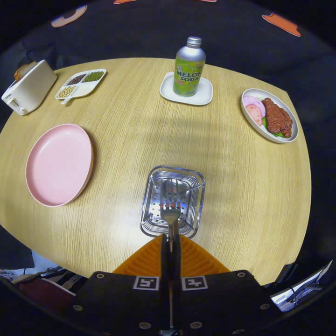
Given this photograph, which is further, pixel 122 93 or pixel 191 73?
pixel 122 93

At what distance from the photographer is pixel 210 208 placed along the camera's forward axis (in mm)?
267

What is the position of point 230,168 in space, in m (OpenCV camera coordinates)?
(0.127, -0.001, 0.291)

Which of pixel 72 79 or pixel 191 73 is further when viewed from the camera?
pixel 72 79

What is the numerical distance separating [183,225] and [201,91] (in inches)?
14.17

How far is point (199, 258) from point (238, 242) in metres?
0.214

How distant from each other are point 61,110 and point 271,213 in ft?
2.014

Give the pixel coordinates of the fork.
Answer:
(170, 210)

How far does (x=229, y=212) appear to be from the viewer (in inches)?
10.42

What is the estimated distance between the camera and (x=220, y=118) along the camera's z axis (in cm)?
32.5

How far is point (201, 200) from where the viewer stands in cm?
26.6

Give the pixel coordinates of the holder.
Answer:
(195, 186)

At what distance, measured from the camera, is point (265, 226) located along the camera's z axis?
254 mm

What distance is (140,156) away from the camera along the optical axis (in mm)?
296

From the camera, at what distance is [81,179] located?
0.884 feet

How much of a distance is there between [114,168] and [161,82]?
29.2cm

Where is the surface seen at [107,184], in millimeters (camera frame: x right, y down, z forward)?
(-116, 36, 279)

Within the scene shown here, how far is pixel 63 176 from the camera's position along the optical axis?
0.274 metres

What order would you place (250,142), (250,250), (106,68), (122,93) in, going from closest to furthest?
1. (250,250)
2. (250,142)
3. (122,93)
4. (106,68)
